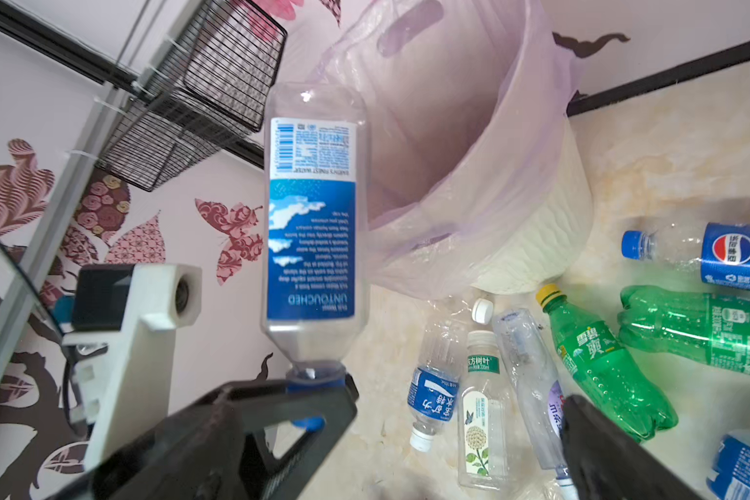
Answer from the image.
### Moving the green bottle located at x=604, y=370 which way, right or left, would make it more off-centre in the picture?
Right

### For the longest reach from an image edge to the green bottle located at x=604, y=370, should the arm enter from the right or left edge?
Left

